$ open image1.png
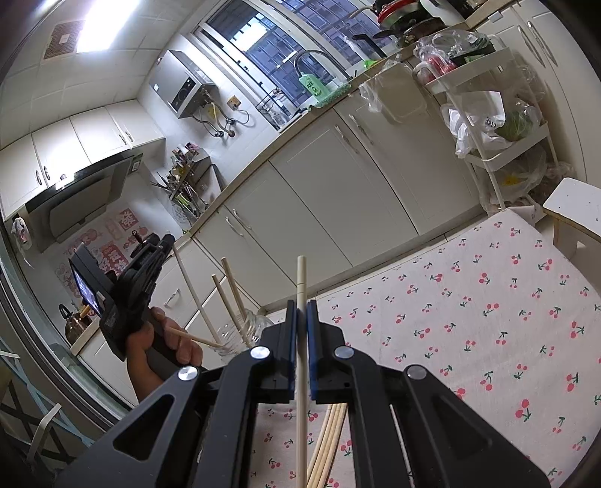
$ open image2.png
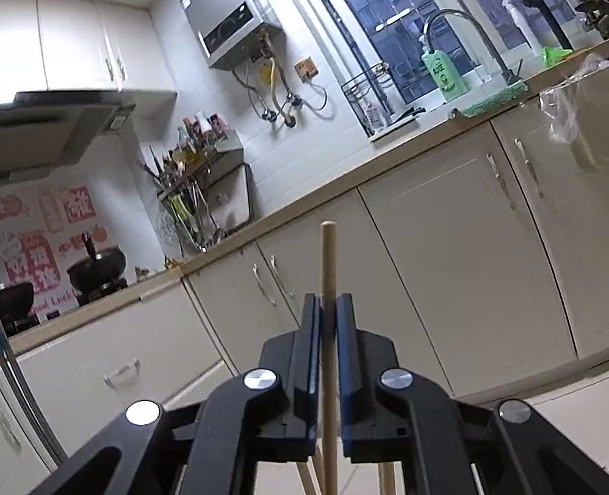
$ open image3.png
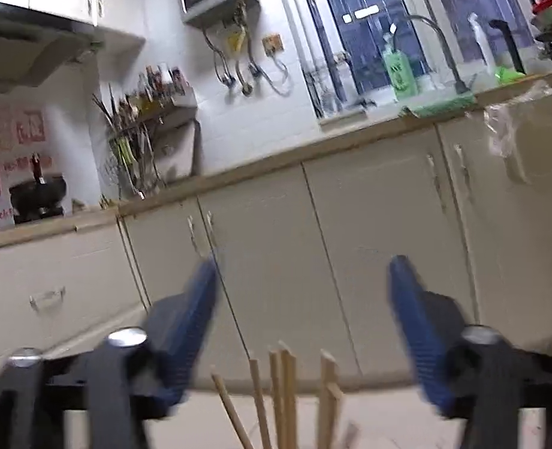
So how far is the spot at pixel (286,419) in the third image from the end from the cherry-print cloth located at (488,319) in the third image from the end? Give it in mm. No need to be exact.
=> 247
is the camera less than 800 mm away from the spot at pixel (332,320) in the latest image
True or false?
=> false
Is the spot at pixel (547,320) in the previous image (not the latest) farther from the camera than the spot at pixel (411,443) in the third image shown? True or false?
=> true
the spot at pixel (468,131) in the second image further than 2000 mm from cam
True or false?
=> false
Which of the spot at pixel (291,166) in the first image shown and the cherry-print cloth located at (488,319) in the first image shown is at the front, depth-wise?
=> cherry-print cloth located at (488,319) in the first image shown
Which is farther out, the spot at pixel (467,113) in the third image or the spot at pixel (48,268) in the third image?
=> spot at pixel (48,268) in the third image
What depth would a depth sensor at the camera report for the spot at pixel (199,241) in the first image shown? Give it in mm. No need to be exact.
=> 1463
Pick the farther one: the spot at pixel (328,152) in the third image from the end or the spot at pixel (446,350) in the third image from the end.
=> spot at pixel (328,152) in the third image from the end
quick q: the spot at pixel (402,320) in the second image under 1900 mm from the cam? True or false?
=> true
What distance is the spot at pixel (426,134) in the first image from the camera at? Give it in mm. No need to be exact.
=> 683
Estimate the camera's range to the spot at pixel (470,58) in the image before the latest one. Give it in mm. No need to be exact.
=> 1223
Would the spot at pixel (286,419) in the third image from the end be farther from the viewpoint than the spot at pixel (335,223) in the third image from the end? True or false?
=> false
